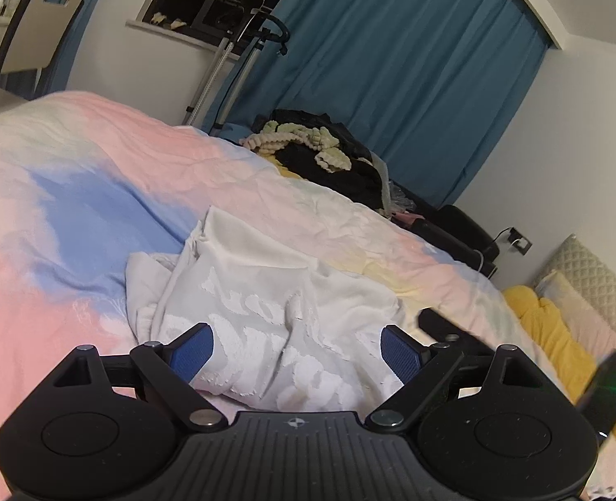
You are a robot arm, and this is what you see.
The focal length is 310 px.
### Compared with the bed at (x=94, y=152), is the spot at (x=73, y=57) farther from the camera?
Yes

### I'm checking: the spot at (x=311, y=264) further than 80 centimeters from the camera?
No

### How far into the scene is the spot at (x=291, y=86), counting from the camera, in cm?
149.5 centimeters

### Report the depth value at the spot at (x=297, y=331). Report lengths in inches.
9.4 inches

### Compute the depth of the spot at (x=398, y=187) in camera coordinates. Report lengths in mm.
1757 millimeters

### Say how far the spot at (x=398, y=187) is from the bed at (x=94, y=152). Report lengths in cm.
165.7 centimeters

